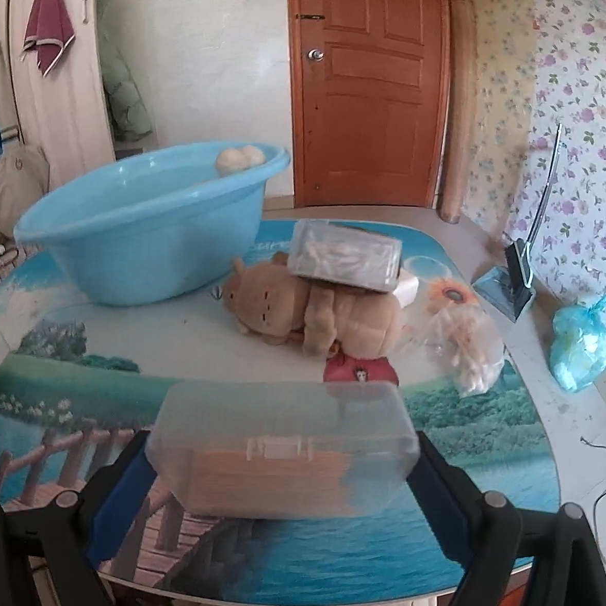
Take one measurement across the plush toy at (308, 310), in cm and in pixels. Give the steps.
Physical size ≈ 10.8 cm
Edge pixels: (227, 280), (395, 343)
Apparent size = √((395 − 227)² + (343 − 280)²) = 179 px
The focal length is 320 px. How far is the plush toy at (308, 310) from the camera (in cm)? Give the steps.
Depth = focal length × physical size / apparent size = 320 × 10.8 / 179 = 19.3 cm
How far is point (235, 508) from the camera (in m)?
0.114
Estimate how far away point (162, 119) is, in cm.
120.6
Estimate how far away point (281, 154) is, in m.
0.221
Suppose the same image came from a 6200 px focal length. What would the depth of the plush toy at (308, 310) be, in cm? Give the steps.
Depth = focal length × physical size / apparent size = 6200 × 10.8 / 179 = 374.1 cm
